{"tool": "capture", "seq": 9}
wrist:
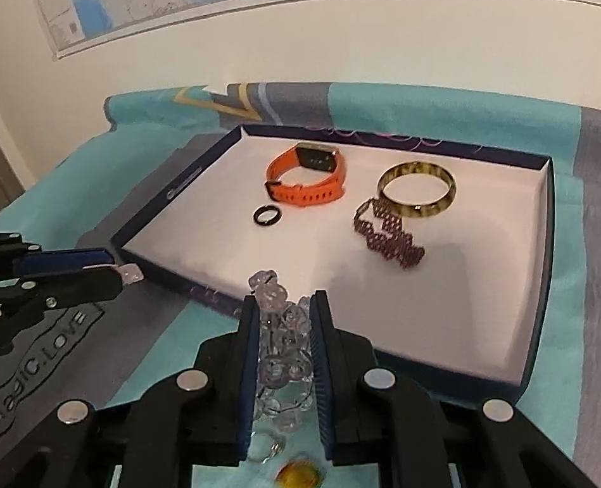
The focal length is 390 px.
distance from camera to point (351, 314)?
22.8 cm
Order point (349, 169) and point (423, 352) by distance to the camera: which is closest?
point (423, 352)
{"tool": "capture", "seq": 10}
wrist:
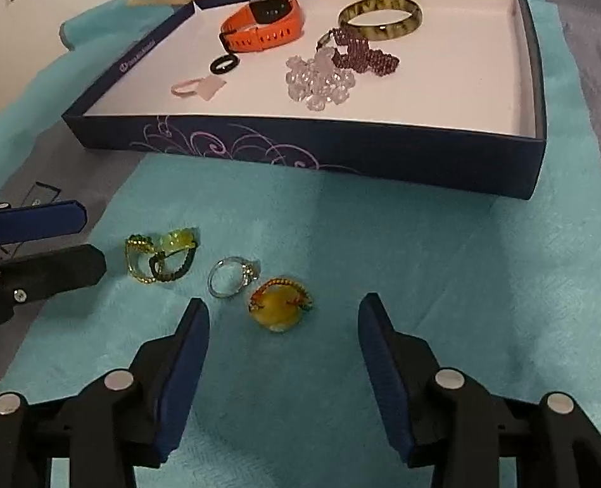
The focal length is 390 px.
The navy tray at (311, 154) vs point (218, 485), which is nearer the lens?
point (218, 485)
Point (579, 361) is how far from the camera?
9.8 cm
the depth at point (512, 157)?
12.3 cm
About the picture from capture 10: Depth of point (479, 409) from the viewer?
6.8 cm
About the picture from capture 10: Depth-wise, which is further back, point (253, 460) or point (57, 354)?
point (57, 354)
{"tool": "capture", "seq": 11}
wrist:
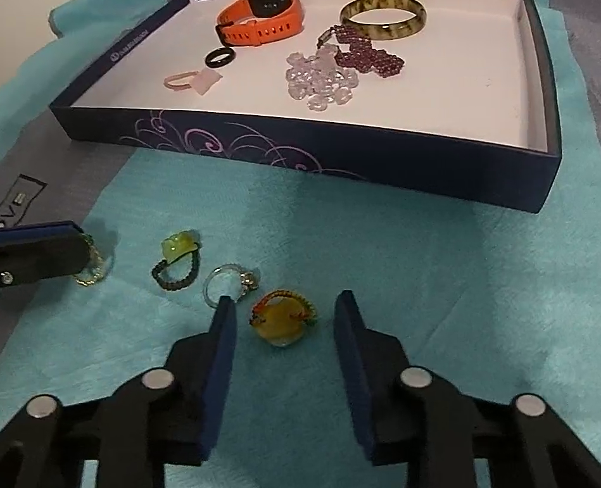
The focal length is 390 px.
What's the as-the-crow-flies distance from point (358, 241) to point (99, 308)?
11.4 cm
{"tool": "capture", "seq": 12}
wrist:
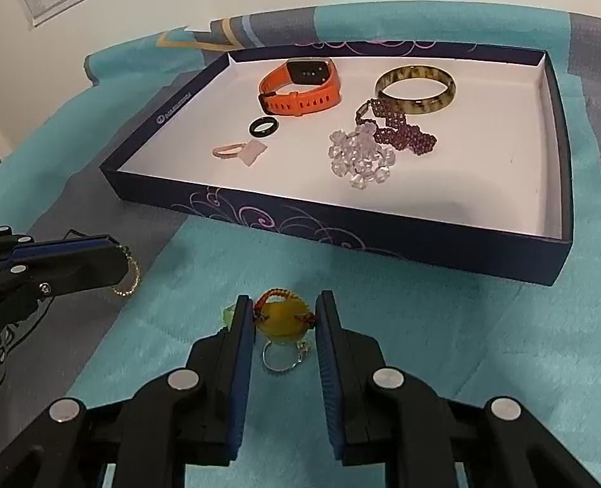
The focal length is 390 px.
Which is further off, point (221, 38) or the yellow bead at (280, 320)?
point (221, 38)
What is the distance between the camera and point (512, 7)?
26.2 cm
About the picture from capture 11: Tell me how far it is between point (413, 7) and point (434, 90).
10.3 cm
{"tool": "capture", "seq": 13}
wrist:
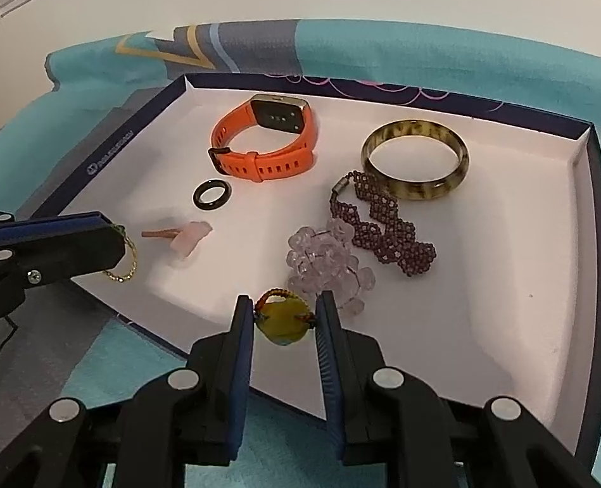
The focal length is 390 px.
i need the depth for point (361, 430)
7.2 cm
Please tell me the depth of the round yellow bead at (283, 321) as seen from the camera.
12.4 cm
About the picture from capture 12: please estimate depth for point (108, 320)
20.3 cm
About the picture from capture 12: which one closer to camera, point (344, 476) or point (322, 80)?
point (344, 476)
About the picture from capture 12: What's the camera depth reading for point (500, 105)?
23.7 cm
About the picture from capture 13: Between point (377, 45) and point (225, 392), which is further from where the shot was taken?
point (377, 45)
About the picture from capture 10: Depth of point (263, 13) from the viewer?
28.1 cm
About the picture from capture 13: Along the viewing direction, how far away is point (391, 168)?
21.3 cm
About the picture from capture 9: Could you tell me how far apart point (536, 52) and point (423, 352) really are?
27.0 cm
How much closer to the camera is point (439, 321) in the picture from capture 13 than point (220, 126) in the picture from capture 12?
15.2 cm
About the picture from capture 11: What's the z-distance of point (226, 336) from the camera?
10.3 cm
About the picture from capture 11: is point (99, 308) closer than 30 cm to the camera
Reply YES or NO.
YES
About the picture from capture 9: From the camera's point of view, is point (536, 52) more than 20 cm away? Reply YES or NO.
YES
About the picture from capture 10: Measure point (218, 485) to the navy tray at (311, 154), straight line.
13.7 cm
